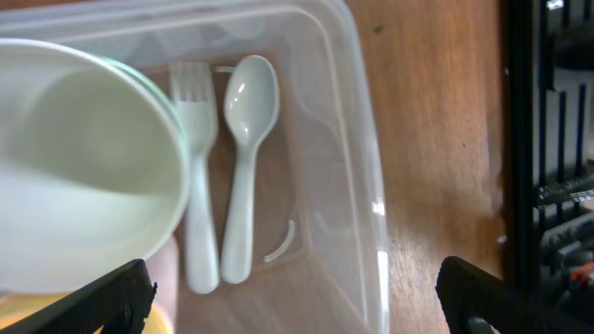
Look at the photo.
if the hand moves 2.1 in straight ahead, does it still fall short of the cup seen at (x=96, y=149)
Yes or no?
yes

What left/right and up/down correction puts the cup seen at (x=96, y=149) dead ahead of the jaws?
4.6 in left, 0.2 in up

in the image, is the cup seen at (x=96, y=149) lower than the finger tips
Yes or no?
no

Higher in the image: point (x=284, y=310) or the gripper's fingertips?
the gripper's fingertips

